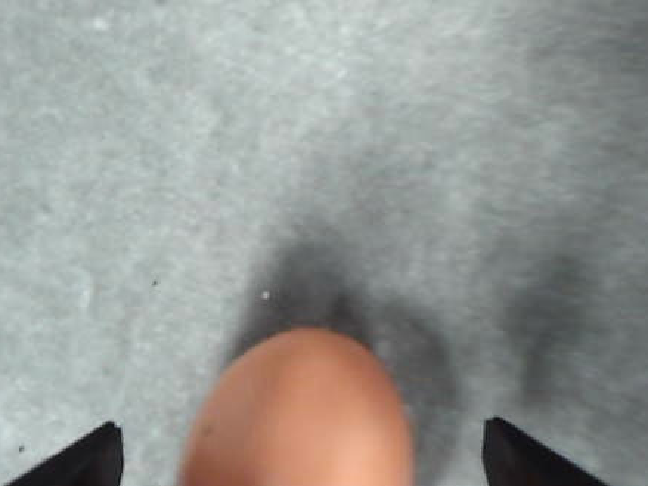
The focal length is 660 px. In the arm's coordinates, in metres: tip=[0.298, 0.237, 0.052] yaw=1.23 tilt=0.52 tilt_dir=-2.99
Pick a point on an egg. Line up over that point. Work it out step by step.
Egg: pixel (294, 483)
Spot straight below the gripper: (307, 441)
Error right in the picture ≈ 0.001 m
Error up in the picture ≈ -0.005 m
Picture right, in the arm's axes = (cos(yaw), sin(yaw)) = (cos(1.23), sin(1.23)) = (0.334, 0.942)
Picture up, in the arm's axes = (-sin(yaw), cos(yaw)) = (-0.942, 0.334)
Move = error right · picture right + error up · picture up = 0.001 · (0.334, 0.942) + (-0.005) · (-0.942, 0.334) = (0.005, -0.001) m
New position = tip + move = (0.298, 0.237) + (0.005, -0.001) = (0.303, 0.236) m
Length of the move = √(0.005² + (-0.001)²) = 0.005 m
Lined up before moving (within 0.02 m)? 0.005 < 0.02, so yes
